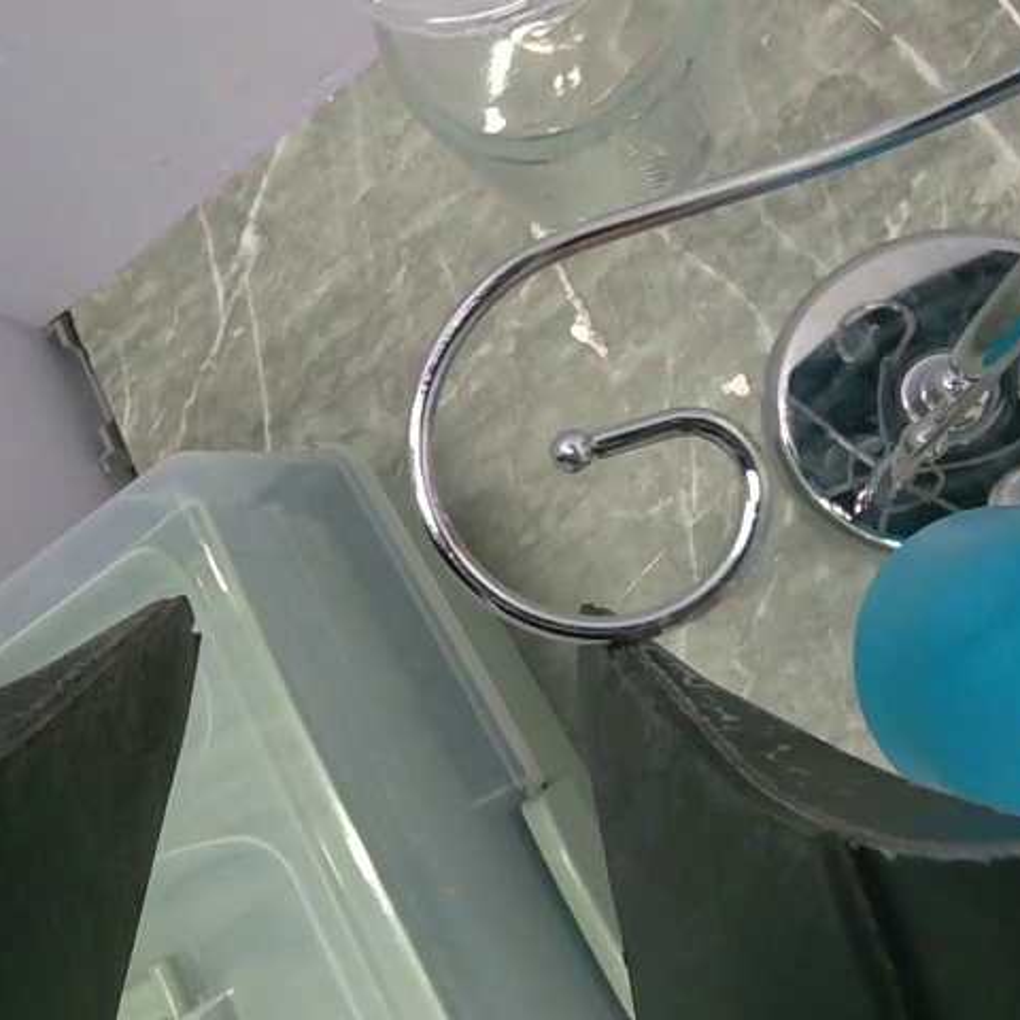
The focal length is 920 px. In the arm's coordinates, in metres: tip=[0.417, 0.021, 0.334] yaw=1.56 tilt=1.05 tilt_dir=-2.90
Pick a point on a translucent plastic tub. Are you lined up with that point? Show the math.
Translucent plastic tub: pixel (370, 702)
Going straight down, the gripper lands at: (669, 622)
Error right in the picture ≈ -0.078 m
Error up in the picture ≈ -0.028 m
Picture right, in the arm's axes = (cos(yaw), sin(yaw)) = (cos(1.56), sin(1.56)) = (0.011, 1.000)
Picture up, in the arm's axes = (-sin(yaw), cos(yaw)) = (-1.000, 0.011)
Move = error right × picture right + error up × picture up = -0.078 × (0.011, 1.000) + (-0.028) × (-1.000, 0.011) = (0.027, -0.078) m
Goal = tip + move = (0.417, 0.021) + (0.027, -0.078) = (0.444, -0.057) m
Length of the move = √(0.027² + (-0.078)²) = 0.083 m
Lined up (within 0.02 m)? 0.083 ≥ 0.02, so no
